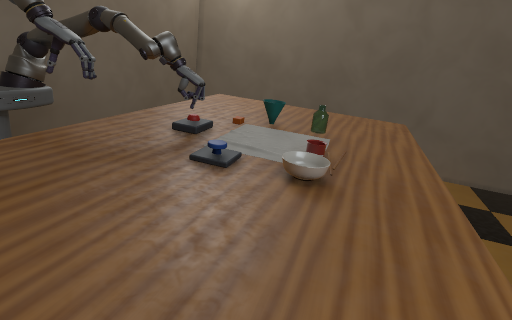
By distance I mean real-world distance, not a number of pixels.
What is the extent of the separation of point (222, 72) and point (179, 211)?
3308 mm

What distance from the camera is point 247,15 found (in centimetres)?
347.7

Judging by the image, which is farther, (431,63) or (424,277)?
(431,63)

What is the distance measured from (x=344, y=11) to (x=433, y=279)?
318.2cm

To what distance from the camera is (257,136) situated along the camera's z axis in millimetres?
1297

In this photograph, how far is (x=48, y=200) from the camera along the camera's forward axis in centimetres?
63.7

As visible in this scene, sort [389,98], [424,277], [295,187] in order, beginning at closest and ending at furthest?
[424,277]
[295,187]
[389,98]

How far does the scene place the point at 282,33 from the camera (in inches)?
134.42

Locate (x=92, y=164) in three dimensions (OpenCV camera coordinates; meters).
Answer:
(-0.431, 0.012, 0.833)

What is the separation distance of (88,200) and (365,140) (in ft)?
3.87

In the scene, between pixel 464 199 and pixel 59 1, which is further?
pixel 464 199

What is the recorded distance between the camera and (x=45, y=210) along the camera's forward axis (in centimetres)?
60.2

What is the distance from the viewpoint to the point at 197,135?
3.968 feet

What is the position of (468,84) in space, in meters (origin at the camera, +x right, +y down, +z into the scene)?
(2.026, -0.720, 3.013)

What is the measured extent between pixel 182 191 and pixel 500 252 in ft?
7.53

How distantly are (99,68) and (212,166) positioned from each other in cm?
200.0

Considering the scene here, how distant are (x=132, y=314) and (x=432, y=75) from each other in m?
3.43

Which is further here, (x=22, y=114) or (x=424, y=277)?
(x=22, y=114)

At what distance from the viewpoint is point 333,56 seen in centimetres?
331.8

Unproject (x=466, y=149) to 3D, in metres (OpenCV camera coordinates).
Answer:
(2.112, -0.105, 3.171)

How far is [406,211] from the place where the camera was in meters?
0.78

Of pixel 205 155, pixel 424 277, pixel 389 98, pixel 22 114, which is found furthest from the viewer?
pixel 389 98

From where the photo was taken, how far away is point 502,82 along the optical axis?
115.18 inches
